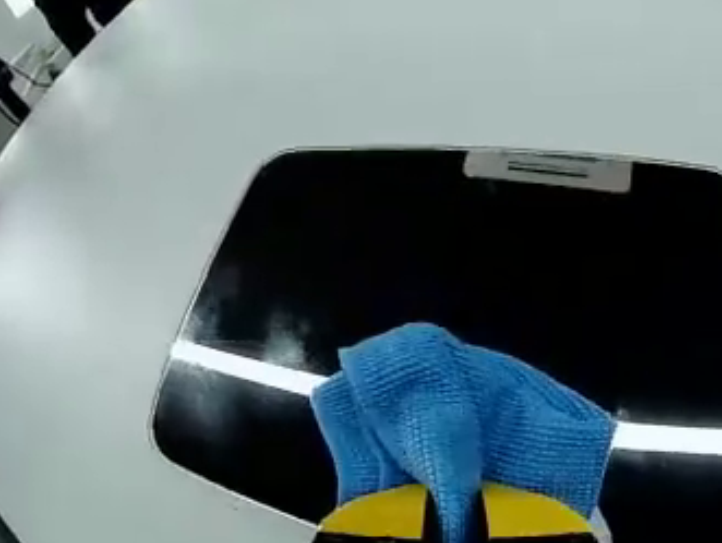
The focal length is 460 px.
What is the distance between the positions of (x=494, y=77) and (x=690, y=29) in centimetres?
14.2

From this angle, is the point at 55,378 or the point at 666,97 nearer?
the point at 666,97

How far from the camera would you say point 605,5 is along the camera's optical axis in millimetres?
237

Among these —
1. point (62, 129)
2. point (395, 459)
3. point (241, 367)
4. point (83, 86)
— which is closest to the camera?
point (395, 459)

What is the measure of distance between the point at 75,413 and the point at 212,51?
0.318 m

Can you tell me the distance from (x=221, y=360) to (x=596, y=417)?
146 mm

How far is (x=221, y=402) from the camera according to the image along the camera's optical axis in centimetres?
17.6

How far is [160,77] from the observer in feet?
1.259

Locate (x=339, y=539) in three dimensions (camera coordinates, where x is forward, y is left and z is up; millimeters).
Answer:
(83, 6, -55)

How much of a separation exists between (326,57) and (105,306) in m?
0.212

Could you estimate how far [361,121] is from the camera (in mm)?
239

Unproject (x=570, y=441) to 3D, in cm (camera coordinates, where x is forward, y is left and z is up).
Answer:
(10.4, -5.3, -4.5)

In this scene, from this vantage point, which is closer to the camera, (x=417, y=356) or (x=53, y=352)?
(x=417, y=356)

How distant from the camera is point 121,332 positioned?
0.225 m

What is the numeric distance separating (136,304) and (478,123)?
7.94 inches

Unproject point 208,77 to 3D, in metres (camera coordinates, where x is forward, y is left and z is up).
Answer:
(0.340, 0.130, 0.158)

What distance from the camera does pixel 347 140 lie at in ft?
0.765

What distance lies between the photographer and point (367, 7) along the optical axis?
316mm

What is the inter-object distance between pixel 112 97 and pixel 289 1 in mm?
212

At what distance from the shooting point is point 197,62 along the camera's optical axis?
367 millimetres

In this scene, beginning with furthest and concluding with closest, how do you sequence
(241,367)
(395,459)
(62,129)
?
(62,129) → (241,367) → (395,459)

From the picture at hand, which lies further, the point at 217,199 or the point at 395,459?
the point at 217,199

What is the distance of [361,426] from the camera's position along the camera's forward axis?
11.9cm
